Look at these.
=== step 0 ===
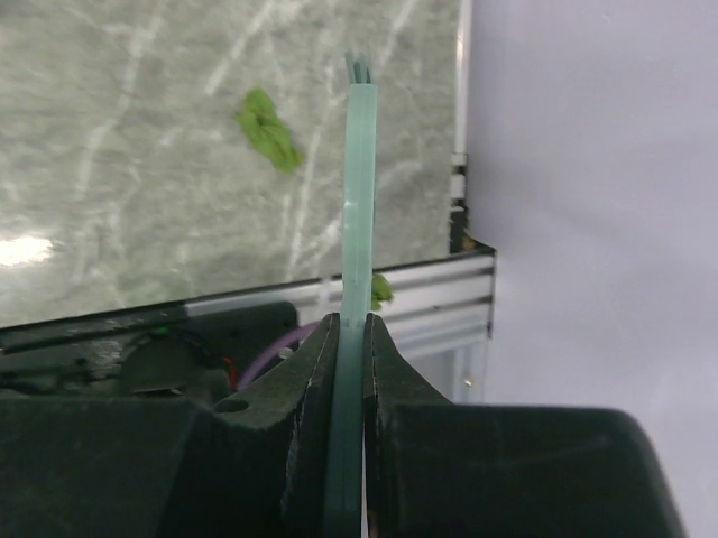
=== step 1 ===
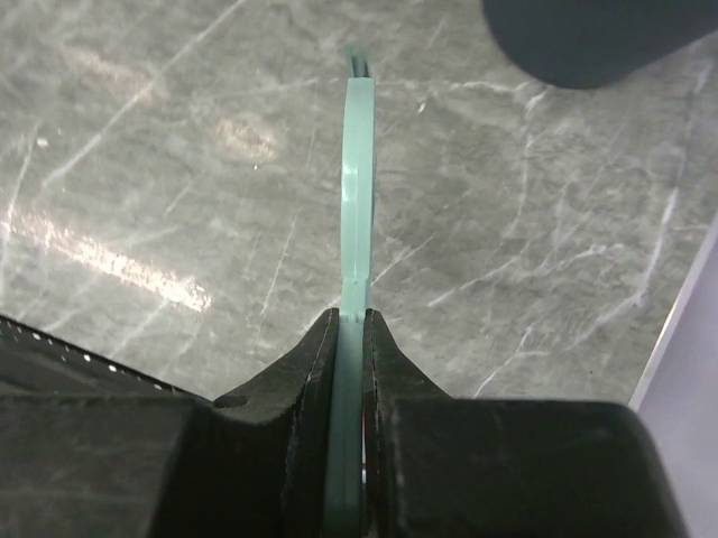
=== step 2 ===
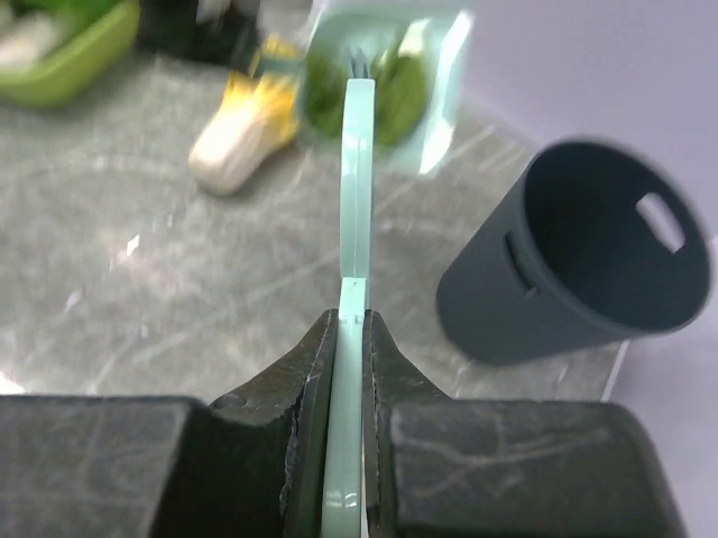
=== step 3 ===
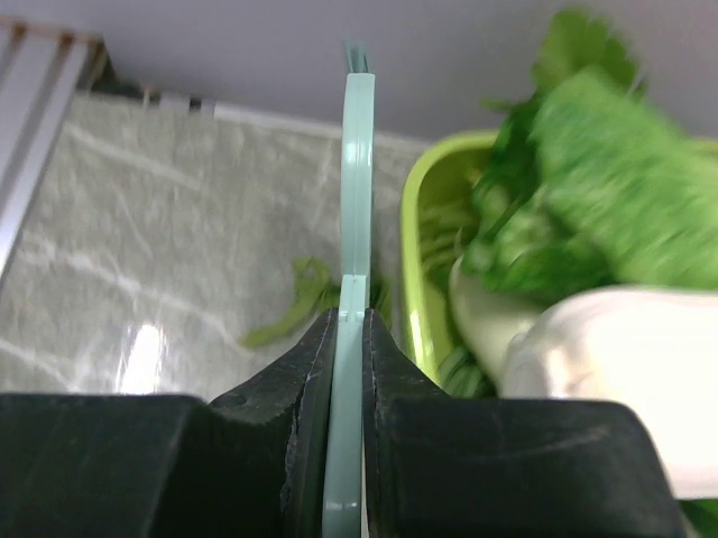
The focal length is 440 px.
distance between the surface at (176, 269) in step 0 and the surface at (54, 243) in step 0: 74 millimetres.
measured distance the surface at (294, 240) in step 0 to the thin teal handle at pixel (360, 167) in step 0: 213 millimetres.
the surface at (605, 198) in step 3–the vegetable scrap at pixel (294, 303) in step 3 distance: 182 millimetres.
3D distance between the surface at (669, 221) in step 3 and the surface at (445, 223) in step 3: 127 millimetres.
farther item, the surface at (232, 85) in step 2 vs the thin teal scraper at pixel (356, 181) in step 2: The surface at (232, 85) in step 2.
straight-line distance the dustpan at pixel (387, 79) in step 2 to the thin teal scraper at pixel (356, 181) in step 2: 255 millimetres.
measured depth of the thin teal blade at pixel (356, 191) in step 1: 140 millimetres.
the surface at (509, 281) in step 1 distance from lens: 357 millimetres.
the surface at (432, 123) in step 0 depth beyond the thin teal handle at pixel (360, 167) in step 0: 223 millimetres.
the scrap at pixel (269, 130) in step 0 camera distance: 302 millimetres.
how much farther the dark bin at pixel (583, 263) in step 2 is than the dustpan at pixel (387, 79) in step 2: 158 millimetres.
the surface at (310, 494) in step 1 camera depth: 67 millimetres.
